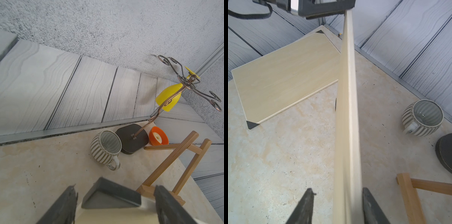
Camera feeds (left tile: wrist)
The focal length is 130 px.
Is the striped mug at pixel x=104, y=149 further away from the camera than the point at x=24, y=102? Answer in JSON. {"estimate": true}
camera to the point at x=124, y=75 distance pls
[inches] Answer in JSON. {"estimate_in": 17}
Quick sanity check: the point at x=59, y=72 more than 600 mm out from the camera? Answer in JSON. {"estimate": false}
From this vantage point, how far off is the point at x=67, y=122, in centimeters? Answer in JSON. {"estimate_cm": 43}
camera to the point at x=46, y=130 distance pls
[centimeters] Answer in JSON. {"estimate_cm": 40}
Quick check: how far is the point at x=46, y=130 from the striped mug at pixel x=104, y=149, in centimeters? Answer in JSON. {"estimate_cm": 19}
